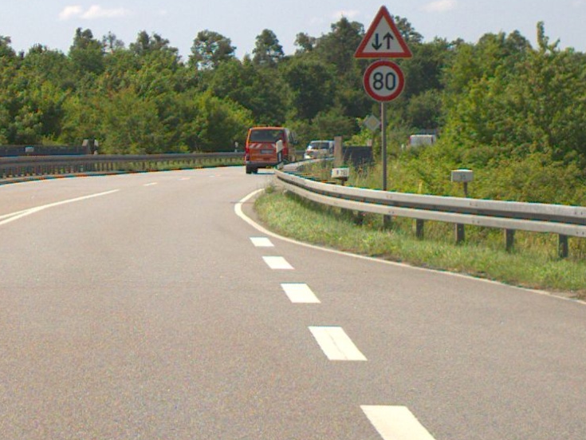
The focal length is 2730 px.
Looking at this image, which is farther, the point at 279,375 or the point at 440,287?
the point at 440,287

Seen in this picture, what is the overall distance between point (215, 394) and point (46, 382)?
3.62 ft

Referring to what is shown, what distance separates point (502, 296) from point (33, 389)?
10.1 m

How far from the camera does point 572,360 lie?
18.3 meters

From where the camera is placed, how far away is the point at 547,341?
19833mm

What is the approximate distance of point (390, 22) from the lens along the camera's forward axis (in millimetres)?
38017

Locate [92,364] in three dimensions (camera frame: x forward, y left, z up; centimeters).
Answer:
(1742, 128, -92)

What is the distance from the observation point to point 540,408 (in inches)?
595

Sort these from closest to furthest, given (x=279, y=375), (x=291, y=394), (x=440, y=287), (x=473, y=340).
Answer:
(x=291, y=394)
(x=279, y=375)
(x=473, y=340)
(x=440, y=287)

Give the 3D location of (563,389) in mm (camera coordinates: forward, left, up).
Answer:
(16245, -1596, -990)

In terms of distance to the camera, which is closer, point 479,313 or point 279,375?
point 279,375

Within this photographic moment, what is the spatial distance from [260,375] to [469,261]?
45.3 ft

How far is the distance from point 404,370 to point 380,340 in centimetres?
220

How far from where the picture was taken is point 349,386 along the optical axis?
16139 millimetres

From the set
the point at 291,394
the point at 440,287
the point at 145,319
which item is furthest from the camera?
the point at 440,287

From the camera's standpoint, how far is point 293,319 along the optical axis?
21.6m

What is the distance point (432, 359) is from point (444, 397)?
2.51 m

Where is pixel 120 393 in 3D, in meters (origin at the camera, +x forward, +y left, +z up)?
(15.64, 0.99, -0.98)

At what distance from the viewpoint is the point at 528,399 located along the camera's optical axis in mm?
15622

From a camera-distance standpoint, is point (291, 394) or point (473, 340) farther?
point (473, 340)

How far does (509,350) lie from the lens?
19051 millimetres

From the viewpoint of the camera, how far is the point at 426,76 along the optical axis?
38.3 m

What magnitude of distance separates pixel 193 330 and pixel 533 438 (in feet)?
22.5
